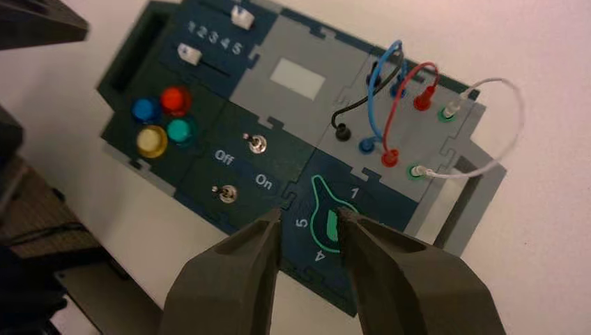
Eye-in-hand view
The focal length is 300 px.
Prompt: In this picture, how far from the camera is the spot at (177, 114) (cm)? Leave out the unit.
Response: 30

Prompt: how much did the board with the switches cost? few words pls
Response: Can't tell from the photo

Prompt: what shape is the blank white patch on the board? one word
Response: Rectangle

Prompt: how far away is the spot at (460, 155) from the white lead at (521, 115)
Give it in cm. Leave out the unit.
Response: 14

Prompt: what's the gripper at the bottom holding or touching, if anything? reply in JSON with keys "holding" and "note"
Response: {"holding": "unclear", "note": "fingers are over the numbered dial with the green outline, but contact can't be confirmed"}

